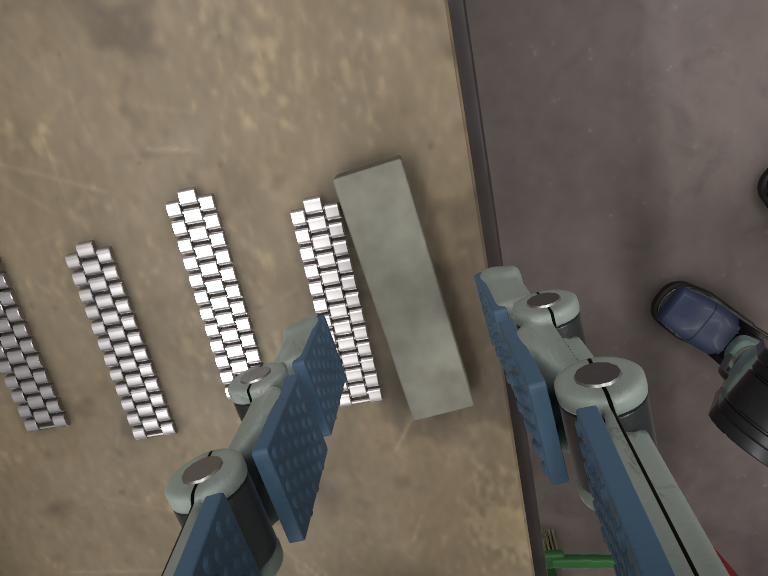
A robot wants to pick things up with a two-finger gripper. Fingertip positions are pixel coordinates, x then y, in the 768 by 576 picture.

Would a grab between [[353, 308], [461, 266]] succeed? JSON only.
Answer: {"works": true}

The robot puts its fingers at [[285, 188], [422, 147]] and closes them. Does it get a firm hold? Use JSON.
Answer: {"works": false, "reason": "off_balance"}

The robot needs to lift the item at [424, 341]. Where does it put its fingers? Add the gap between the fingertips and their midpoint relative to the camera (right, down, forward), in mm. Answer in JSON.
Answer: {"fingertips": [[348, 307], [468, 273]], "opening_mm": 48, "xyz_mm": [9, 1, 227]}

